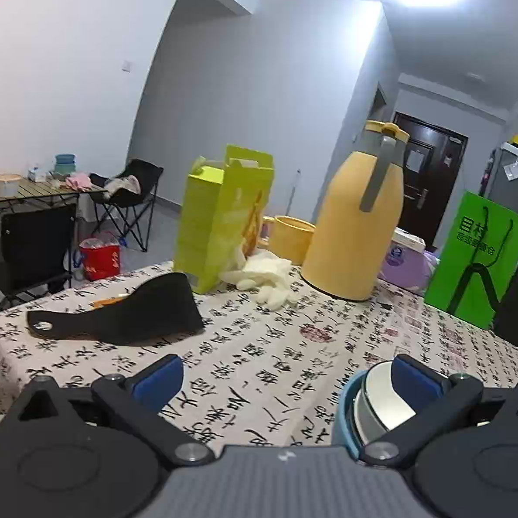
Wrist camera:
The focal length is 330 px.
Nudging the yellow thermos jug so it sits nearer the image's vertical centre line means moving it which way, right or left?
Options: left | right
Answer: left
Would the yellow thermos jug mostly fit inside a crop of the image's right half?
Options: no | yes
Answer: yes
